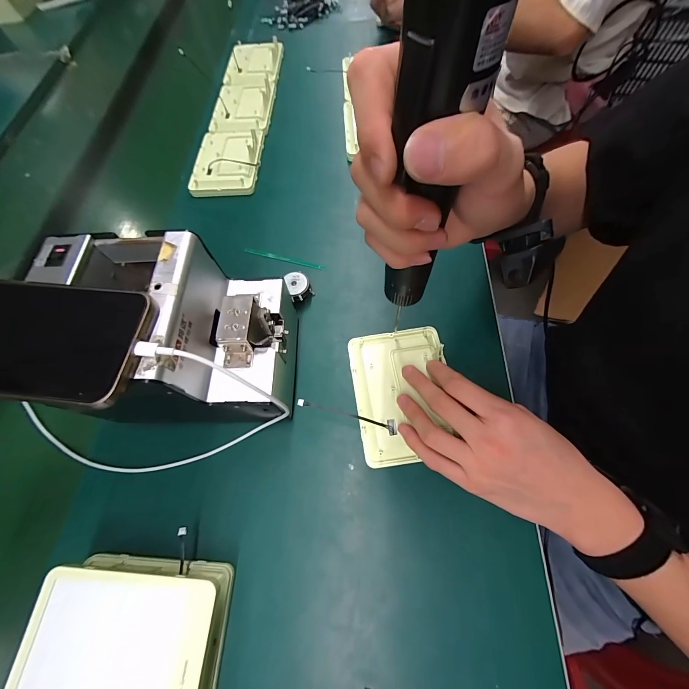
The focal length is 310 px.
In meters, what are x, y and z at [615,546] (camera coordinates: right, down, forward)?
(0.204, 0.152, 0.230)

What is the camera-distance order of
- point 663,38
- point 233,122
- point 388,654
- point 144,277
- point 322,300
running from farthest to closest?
1. point 663,38
2. point 233,122
3. point 322,300
4. point 144,277
5. point 388,654

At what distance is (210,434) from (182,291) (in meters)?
0.164

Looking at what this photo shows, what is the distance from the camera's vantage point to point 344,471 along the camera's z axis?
0.974 feet

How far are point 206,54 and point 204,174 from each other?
120.3 centimetres

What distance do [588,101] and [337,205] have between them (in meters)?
0.695

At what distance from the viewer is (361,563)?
266 mm

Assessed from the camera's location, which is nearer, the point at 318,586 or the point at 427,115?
the point at 427,115

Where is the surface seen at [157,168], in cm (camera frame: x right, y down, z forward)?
(-66.4, -62.4, 108.7)

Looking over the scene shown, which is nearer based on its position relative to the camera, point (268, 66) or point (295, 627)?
point (295, 627)

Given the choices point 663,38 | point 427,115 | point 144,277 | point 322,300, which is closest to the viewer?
point 427,115

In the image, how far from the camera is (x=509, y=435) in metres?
0.236

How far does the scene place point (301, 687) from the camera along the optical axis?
240 mm

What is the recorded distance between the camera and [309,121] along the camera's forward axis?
52.1cm

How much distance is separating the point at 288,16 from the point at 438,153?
0.836 meters

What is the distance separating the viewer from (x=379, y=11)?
1.913 ft

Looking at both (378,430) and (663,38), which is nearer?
(378,430)

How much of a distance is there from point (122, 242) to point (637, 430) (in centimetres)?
48.1

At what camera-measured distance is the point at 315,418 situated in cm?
31.8

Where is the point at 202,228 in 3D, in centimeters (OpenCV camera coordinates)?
(-21.2, -17.3, 45.8)

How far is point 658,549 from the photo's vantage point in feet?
0.746

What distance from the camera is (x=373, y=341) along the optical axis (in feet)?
1.101

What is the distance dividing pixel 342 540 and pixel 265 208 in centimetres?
43.2
